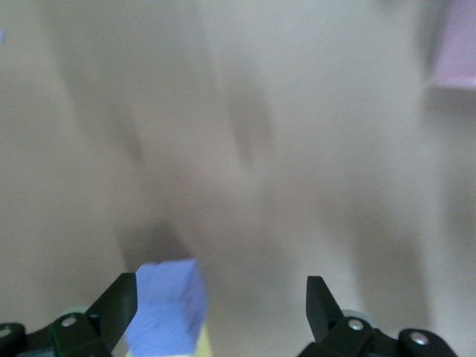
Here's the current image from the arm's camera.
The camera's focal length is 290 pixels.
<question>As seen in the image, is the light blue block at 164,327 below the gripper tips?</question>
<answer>yes</answer>
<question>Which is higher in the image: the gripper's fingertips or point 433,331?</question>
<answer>the gripper's fingertips</answer>
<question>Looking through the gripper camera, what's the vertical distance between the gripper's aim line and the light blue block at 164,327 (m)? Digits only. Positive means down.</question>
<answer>+0.064</answer>
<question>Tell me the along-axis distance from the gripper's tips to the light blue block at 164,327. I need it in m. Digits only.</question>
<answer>0.066</answer>
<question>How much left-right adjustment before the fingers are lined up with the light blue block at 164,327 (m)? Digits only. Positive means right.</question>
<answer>-0.052</answer>
